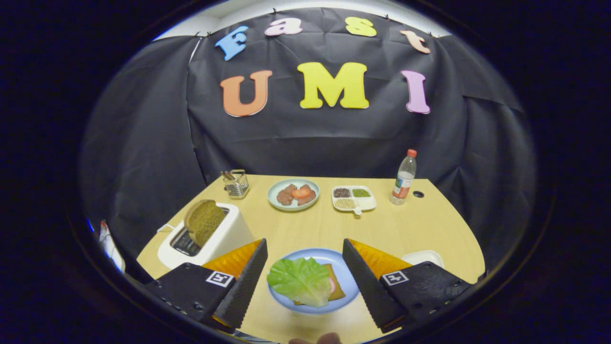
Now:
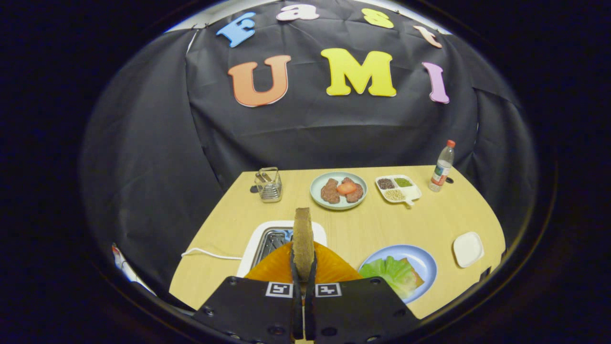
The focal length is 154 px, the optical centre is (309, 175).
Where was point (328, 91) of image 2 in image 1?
[302, 105]
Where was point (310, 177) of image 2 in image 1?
[274, 181]
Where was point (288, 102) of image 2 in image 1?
[266, 114]
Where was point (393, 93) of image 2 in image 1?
[365, 105]
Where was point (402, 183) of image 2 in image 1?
[359, 194]
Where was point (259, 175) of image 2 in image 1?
[227, 175]
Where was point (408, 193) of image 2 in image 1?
[361, 203]
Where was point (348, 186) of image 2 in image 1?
[302, 191]
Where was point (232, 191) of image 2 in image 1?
[210, 188]
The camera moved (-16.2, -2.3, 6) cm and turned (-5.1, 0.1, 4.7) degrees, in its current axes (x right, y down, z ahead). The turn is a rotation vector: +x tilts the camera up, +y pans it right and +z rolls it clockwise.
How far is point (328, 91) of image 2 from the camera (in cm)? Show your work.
In image 1: (302, 105)
Lens distortion: too large to triangulate
Depth by eye ~ 60.3 cm
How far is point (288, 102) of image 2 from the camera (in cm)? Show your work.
In image 1: (266, 114)
Lens distortion: too large to triangulate
Depth by eye ~ 63.6 cm
